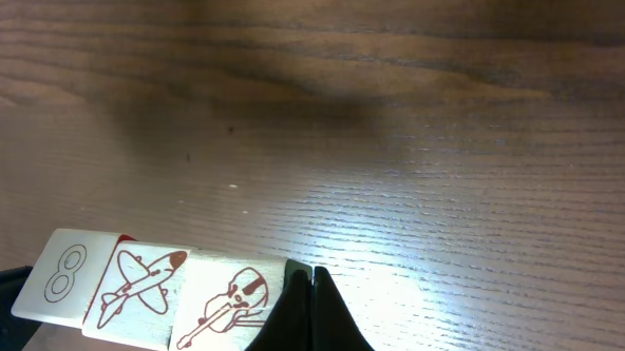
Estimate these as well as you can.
**Question:** which is nearer, the spot at pixel (219,77) or the violin block at (230,306)
**Answer:** violin block at (230,306)

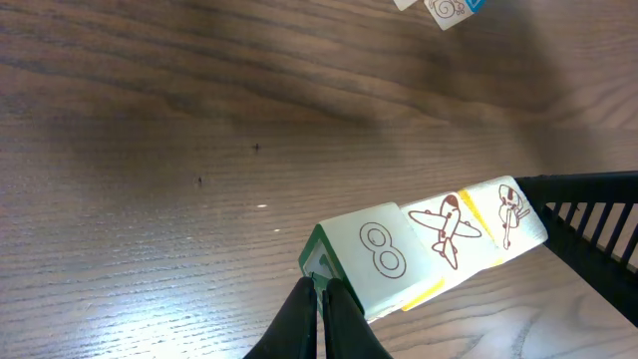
**Question:** which is nearer, the eight at (384,253) or the spot at pixel (582,121)
**Answer:** eight at (384,253)

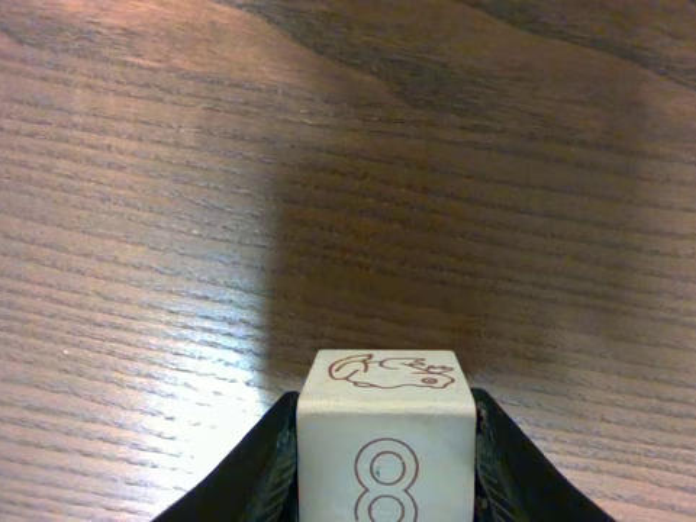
**Question:** which is nearer, the cream block at (384,399) or the spot at pixel (355,221)
**Answer:** cream block at (384,399)

